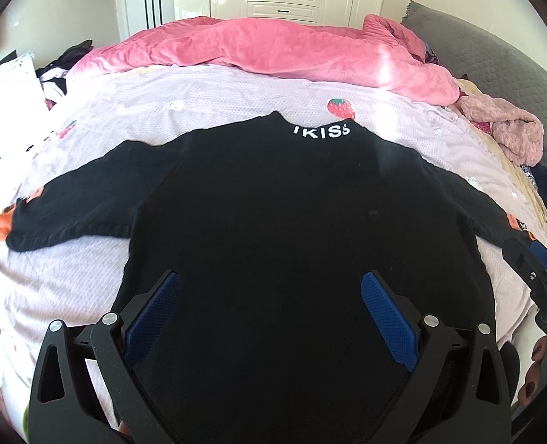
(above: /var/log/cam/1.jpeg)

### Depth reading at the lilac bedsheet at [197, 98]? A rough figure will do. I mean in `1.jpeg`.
35 centimetres.

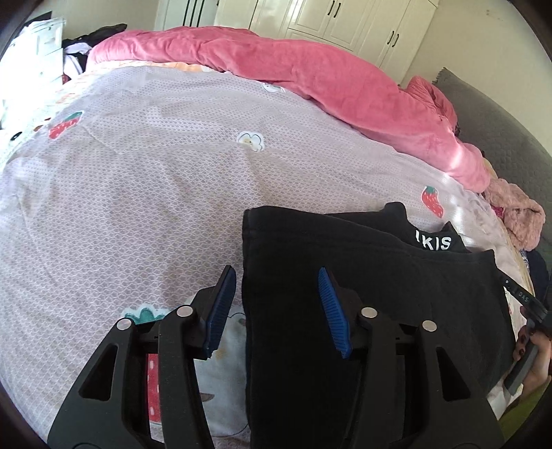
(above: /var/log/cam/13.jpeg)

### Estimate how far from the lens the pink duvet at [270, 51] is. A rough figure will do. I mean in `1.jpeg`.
42 centimetres.

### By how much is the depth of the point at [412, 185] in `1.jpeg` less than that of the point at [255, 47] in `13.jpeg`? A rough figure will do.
12 centimetres.

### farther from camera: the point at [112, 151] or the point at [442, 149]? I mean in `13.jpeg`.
The point at [442, 149].

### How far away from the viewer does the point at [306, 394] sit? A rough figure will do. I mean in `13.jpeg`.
9 centimetres.

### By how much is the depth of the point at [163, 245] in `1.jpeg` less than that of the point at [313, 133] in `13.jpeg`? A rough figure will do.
10 centimetres.

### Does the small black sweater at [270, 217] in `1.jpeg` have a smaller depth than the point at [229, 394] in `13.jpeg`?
No.

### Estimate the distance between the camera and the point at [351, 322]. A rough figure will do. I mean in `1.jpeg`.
16 centimetres.

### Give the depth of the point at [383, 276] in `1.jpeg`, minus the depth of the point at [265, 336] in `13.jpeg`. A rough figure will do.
9 centimetres.

